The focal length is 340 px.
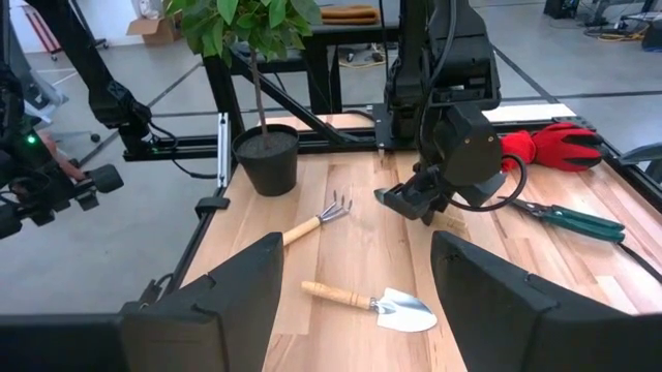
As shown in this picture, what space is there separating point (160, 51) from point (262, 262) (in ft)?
18.81

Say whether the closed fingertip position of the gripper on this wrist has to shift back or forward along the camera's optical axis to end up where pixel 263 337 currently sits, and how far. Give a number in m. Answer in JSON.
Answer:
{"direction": "back", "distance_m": 0.027}

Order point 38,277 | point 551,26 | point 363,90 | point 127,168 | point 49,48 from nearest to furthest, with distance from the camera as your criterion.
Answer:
point 38,277
point 127,168
point 363,90
point 551,26
point 49,48

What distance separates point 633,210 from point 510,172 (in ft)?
0.60

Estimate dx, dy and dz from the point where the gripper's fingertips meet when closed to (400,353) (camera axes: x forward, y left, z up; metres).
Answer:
(0.272, -0.073, -0.171)

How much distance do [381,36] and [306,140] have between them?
1.656ft

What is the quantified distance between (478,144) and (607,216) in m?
0.35

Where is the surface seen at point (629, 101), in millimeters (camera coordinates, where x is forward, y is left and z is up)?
(2551, -2322, 665)

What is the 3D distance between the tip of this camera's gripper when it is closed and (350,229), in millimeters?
438

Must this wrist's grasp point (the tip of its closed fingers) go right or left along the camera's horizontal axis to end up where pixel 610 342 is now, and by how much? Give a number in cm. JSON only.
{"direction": "right", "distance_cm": 3.0}

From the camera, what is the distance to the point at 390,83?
2.108ft

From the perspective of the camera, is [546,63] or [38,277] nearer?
[38,277]

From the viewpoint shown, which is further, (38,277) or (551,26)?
(551,26)

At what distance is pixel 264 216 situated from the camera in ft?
1.93

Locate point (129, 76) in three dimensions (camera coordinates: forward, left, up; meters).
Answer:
(4.070, 2.421, 1.363)

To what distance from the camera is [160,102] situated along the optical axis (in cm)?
333.7

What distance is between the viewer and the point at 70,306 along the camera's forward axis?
57.98 inches

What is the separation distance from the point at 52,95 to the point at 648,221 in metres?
3.26

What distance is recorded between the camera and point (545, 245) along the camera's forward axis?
48.2 centimetres

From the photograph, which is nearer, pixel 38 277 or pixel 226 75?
pixel 226 75

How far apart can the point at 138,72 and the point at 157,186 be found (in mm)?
2767

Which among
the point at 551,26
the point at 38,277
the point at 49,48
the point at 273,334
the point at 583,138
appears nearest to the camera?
the point at 273,334

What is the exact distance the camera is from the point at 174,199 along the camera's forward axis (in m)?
2.03

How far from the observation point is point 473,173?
0.36 metres

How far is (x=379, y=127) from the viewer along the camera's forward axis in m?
0.75

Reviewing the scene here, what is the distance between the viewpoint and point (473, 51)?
35.9 cm

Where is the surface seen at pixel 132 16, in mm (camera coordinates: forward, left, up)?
(5105, 2994, 2652)
